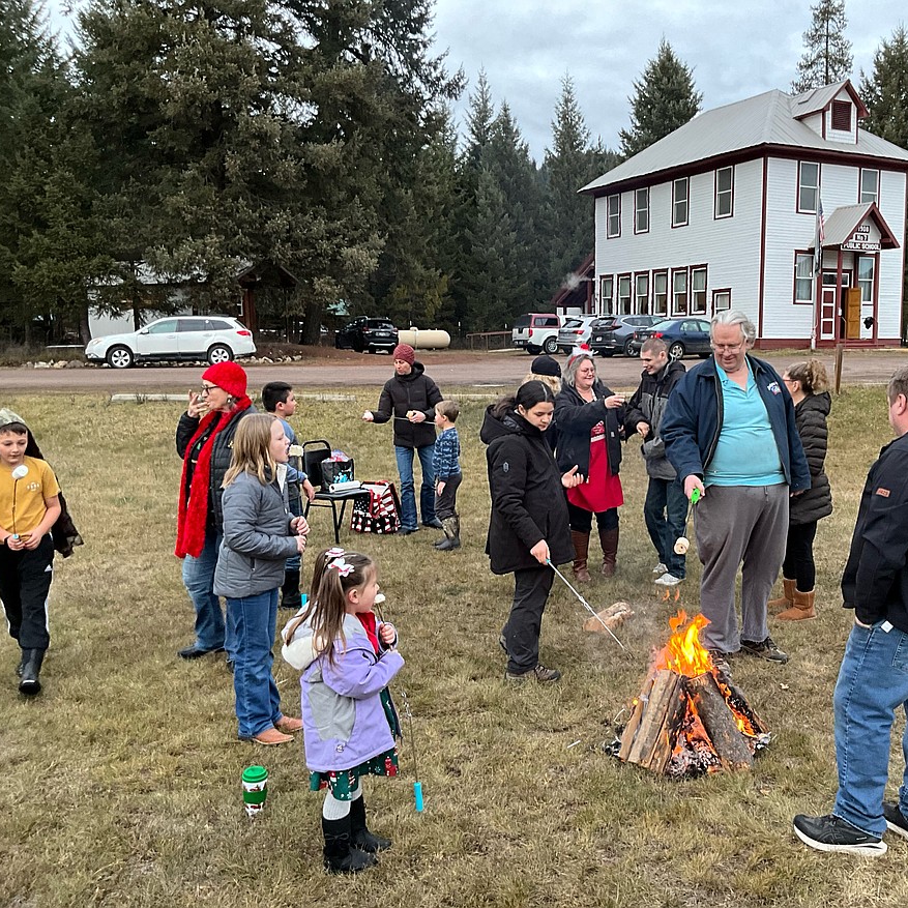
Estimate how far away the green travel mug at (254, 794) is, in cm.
380.1
